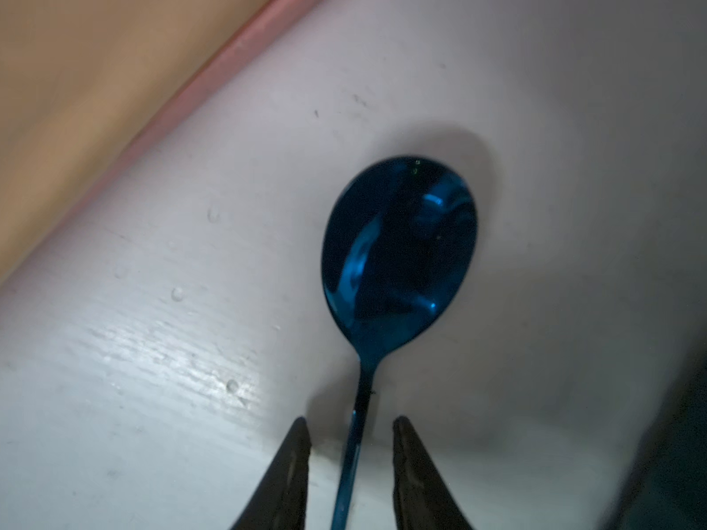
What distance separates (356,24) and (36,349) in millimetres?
122

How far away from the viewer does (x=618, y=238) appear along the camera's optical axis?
9.5 cm

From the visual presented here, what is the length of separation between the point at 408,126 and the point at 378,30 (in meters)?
0.024

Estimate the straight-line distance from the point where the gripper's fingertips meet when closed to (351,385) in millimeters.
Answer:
14

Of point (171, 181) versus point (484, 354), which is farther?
point (484, 354)

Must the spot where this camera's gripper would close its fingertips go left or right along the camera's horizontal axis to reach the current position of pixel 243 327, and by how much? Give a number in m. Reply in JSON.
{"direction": "left", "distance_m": 0.031}

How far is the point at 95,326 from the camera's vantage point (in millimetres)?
83

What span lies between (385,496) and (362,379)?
1.69 inches

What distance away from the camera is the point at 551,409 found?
103 millimetres

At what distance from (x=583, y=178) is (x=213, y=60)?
0.104 m

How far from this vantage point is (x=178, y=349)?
8.7 cm

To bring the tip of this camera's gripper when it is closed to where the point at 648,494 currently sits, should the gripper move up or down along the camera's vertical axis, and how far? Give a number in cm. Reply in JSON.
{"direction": "down", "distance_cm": 2.2}

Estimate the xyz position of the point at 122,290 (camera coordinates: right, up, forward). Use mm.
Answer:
(-65, -7, 81)

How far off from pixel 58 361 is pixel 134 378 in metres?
0.021

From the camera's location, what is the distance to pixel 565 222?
3.64 inches

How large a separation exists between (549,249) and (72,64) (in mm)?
134

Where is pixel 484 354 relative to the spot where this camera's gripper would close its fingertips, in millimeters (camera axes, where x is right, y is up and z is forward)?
(45, 23, 3)

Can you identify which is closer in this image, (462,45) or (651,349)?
(462,45)

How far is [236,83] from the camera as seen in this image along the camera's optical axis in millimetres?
75

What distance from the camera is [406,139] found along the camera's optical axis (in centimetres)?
8.3

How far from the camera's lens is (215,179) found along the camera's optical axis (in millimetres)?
78

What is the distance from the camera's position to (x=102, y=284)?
80 mm

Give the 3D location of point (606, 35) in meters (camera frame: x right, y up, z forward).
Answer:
(0.070, 0.060, 0.085)

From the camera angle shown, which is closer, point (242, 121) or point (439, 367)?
point (242, 121)

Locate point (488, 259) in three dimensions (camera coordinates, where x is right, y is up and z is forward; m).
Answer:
(0.041, 0.002, 0.093)
